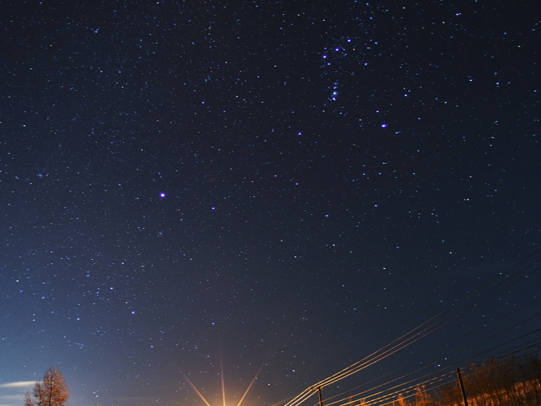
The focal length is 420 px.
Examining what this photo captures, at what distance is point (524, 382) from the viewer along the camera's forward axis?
40.1 m

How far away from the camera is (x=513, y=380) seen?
38851 millimetres

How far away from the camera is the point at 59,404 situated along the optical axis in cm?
2944

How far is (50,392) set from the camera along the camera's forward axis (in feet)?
96.6

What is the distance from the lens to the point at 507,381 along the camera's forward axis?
38.5 meters
